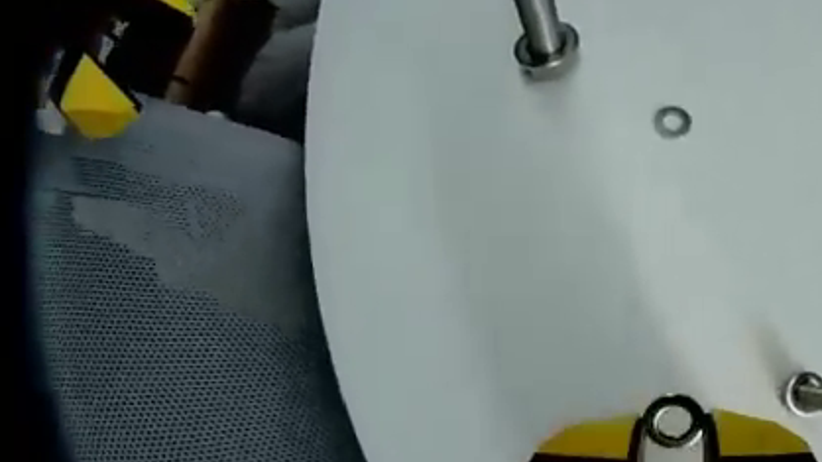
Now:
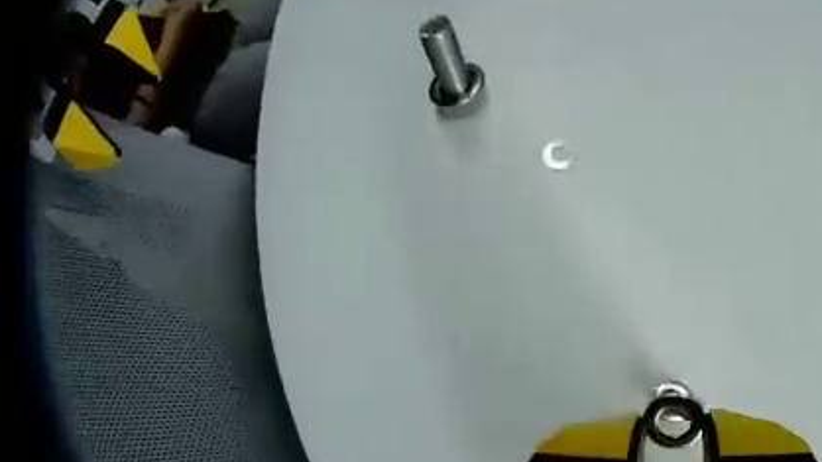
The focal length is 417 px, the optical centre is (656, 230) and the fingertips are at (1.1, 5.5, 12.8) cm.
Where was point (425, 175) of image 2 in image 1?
[510, 143]
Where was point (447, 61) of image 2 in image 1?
[539, 15]
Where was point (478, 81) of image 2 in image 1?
[571, 41]
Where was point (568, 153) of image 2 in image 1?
[684, 119]
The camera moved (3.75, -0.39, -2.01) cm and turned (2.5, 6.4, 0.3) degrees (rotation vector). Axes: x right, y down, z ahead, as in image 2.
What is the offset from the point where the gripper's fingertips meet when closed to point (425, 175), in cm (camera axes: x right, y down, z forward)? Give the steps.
In image 1: (510, 143)
Lens distortion: too large to triangulate
Depth by eye ≈ 21.9 cm
Right of the camera ≈ -13.7 cm
Down from the camera ≈ -3.2 cm
Offset = (right, down, depth) - fingertips = (-13.7, -3.2, 21.9) - (1.1, 5.5, 12.8) = (-14.8, -8.7, 9.1) cm
Between the fingers? no
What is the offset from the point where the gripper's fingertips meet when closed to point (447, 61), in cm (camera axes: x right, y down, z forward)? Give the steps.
In image 1: (539, 15)
Lens distortion: too large to triangulate
Depth by eye ≈ 19.8 cm
Right of the camera ≈ -11.7 cm
Down from the camera ≈ -9.4 cm
Offset = (right, down, depth) - fingertips = (-11.7, -9.4, 19.8) - (1.1, 5.5, 12.8) = (-12.8, -14.9, 7.0) cm
Between the fingers? no
